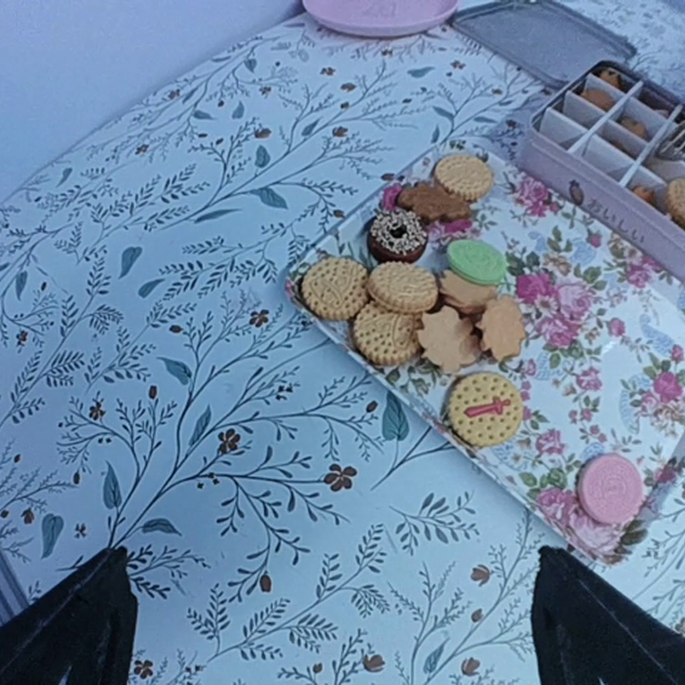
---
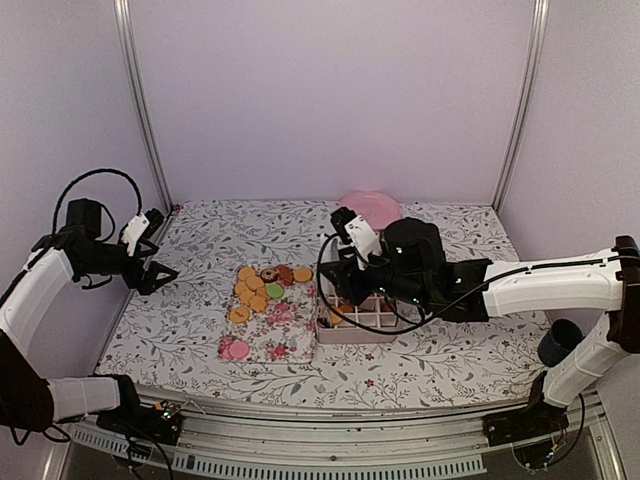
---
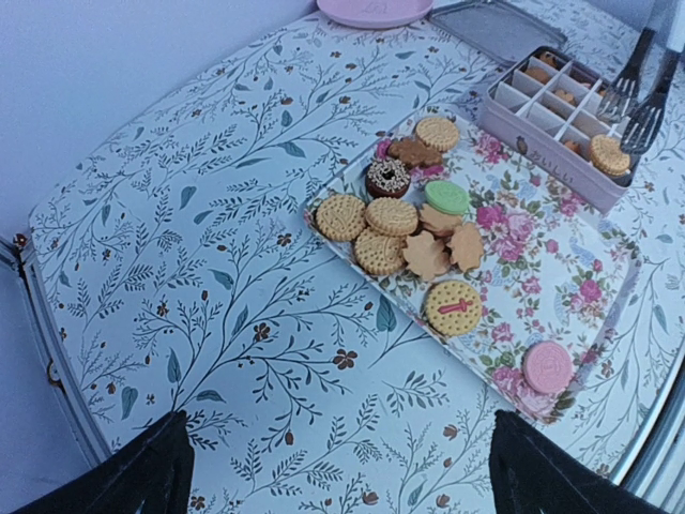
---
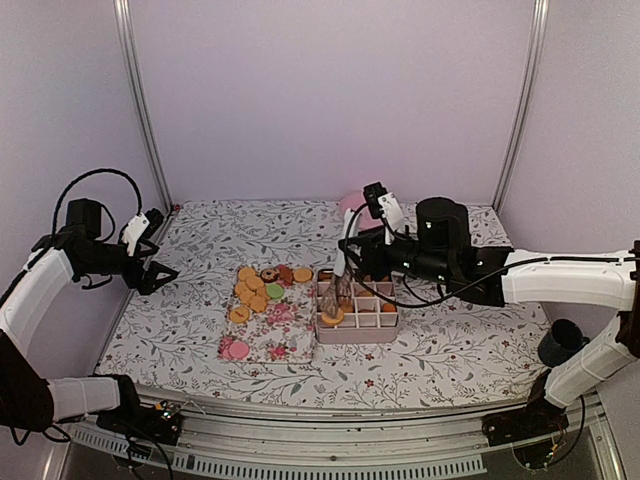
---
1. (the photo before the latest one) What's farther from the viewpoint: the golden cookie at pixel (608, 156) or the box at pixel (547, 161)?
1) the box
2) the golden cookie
1) the box
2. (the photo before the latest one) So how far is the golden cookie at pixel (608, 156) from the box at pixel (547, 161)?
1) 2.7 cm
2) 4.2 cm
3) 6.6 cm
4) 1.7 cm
3) 6.6 cm
